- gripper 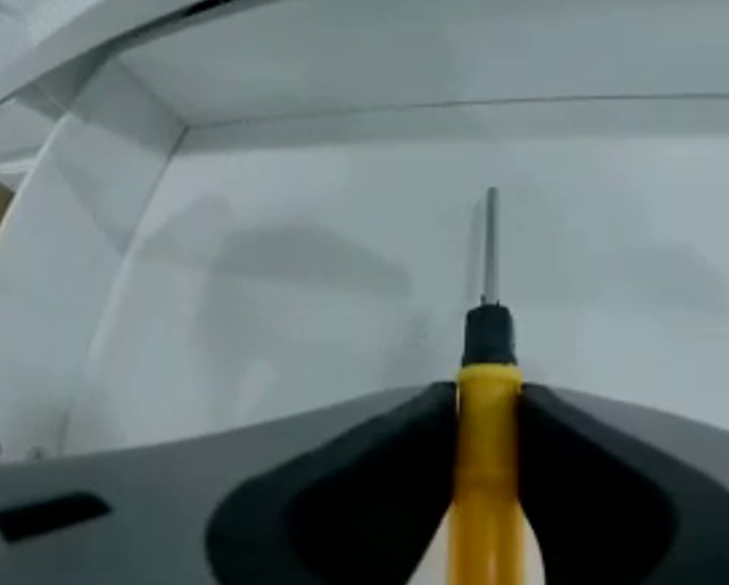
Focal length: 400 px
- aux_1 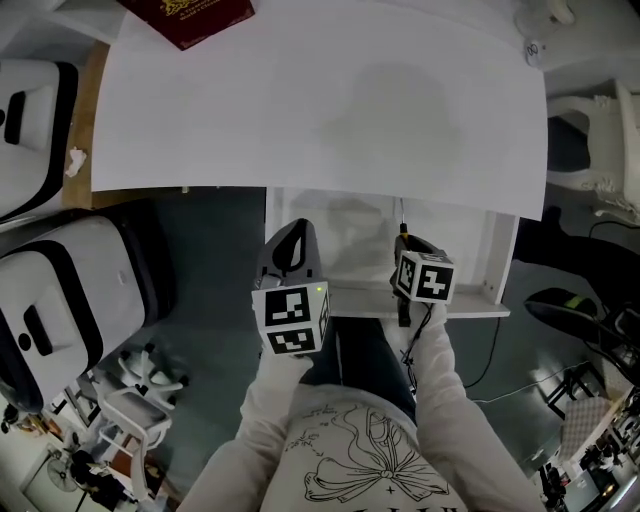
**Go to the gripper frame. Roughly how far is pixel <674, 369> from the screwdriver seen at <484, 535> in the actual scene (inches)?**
3.6

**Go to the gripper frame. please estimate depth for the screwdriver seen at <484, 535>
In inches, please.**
4.1

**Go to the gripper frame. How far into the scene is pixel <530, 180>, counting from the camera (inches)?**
6.6

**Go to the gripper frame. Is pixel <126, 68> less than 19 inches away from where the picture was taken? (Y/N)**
Y

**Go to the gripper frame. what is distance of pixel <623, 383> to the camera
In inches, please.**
5.3

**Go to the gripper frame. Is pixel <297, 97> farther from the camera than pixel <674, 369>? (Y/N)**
Y

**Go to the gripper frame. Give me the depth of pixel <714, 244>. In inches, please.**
4.8

